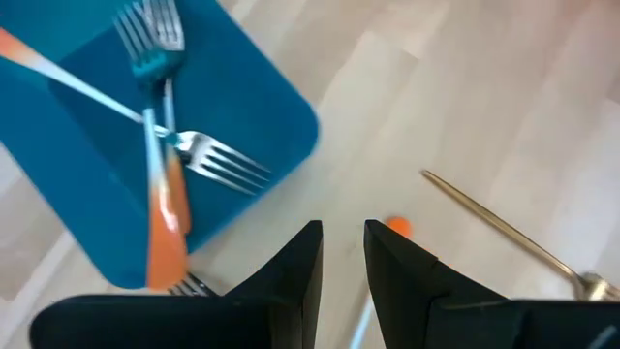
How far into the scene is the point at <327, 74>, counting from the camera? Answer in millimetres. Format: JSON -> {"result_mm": 233}
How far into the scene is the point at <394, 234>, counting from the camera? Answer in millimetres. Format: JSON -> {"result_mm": 91}
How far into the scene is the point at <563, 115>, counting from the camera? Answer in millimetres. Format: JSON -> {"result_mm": 240}
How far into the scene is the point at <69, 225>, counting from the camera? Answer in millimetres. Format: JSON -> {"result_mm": 142}
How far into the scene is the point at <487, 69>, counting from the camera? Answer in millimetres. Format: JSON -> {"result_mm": 242}
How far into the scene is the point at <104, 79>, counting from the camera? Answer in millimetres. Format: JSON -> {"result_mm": 220}
